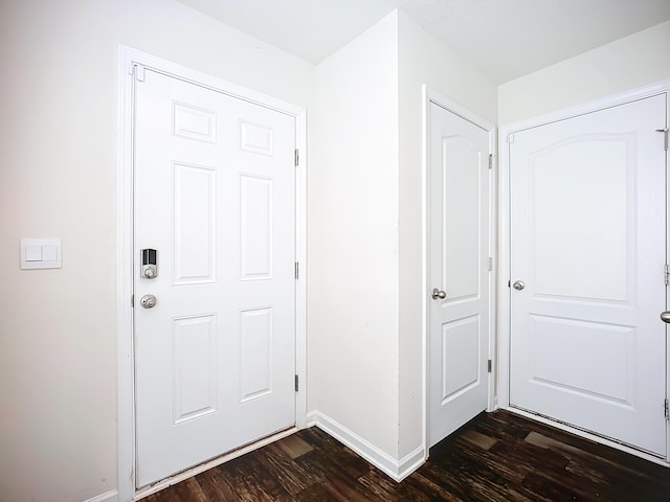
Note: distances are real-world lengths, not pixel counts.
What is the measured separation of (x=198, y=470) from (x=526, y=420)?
84.3 inches

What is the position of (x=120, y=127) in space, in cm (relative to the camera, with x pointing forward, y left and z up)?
(150, 99, 57)

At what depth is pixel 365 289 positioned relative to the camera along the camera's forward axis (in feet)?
6.21

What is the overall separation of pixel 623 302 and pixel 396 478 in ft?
5.61

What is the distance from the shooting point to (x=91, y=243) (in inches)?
56.6

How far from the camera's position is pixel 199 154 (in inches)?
67.8

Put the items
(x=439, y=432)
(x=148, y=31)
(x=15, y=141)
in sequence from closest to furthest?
(x=15, y=141), (x=148, y=31), (x=439, y=432)

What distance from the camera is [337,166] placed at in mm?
2064

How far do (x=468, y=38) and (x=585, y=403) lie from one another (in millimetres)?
2419

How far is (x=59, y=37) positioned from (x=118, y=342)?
1.35 metres

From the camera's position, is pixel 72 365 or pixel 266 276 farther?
pixel 266 276

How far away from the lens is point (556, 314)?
7.32ft

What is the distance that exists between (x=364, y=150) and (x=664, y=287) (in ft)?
6.15

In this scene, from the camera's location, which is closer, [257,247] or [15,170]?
[15,170]

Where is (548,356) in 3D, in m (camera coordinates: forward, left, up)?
(2.27, -1.50, -0.74)

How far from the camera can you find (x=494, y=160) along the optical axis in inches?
95.7

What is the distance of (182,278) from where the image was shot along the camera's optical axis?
5.51ft

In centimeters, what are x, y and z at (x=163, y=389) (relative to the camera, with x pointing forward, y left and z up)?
(162, 86, -70)

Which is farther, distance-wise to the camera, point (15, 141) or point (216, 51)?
point (216, 51)

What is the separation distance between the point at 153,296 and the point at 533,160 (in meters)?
2.58

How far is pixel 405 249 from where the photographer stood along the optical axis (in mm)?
1766

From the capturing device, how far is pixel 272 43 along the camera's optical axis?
1968 mm

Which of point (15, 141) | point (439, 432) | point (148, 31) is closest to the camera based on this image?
point (15, 141)
